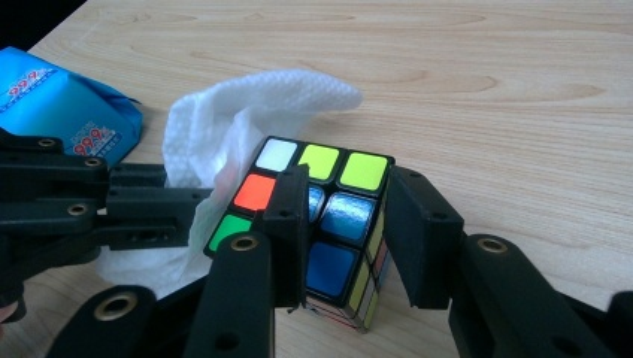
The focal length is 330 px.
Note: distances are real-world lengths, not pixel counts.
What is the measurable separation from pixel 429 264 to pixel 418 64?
182 millimetres

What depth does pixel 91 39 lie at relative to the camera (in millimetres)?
381

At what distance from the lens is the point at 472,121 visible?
7.28 inches

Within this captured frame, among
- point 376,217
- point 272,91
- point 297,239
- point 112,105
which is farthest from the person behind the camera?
point 112,105

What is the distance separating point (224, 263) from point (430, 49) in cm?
21.7

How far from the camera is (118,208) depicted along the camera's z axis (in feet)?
0.360

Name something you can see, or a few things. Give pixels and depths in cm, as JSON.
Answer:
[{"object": "cube", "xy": [347, 214], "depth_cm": 9.5}]

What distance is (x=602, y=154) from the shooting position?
156 mm

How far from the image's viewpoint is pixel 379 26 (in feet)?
0.832

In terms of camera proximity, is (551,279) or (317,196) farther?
(551,279)

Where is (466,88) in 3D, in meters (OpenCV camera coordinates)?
(0.092, -0.055, 0.199)

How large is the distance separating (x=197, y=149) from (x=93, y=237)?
0.046 metres

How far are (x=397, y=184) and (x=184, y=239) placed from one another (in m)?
0.081

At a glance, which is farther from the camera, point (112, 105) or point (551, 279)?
point (112, 105)

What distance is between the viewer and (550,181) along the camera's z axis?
15.6 cm

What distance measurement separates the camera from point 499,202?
156 mm

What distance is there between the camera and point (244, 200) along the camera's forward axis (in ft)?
0.348

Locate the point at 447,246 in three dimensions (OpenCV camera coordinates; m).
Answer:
(0.029, 0.015, 0.071)
